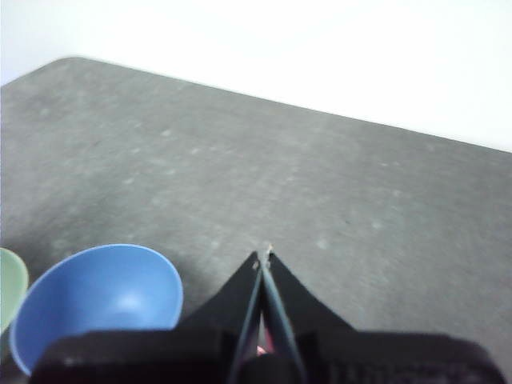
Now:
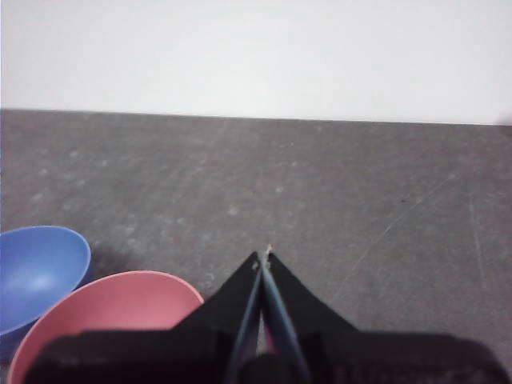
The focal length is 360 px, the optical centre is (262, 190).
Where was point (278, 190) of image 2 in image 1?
[375, 225]
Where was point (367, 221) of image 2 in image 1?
[478, 295]
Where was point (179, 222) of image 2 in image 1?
[265, 245]
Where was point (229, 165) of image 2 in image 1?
[322, 179]
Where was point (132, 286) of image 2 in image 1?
hidden
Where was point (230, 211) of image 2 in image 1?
[319, 243]
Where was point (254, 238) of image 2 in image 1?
[344, 287]
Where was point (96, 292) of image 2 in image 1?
hidden
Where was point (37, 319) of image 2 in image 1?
hidden
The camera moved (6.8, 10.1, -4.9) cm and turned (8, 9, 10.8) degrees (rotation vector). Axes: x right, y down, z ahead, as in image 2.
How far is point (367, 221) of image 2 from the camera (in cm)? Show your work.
In image 1: (478, 295)
Lens distortion: small
Without the rotation = (478, 295) rotated by (-8, -9, -10.8) degrees = (434, 304)
Disparity in y = 304 - 221 = 83 px
Pixels from centre = 304 - 190 = 114 px
Depth = (focal length × move down - pixels from centre × move ahead) / disparity = (360 × 10.1 - 114 × (-4.9)) / 83 = (3636 - (-558.6)) / 83 = 4194.6 / 83 = 50.5 cm
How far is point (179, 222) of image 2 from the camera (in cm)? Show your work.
In image 1: (265, 245)
Lens distortion: small
Without the rotation = (265, 245) rotated by (-8, -9, -10.8) degrees = (223, 302)
Disparity in y = 302 - 222 = 80 px
Pixels from centre = 302 - 190 = 112 px
Depth = (focal length × move down - pixels from centre × move ahead) / disparity = (360 × 10.1 - 112 × (-4.9)) / 80 = (3636 - (-548.8)) / 80 = 4184.8 / 80 = 52.3 cm
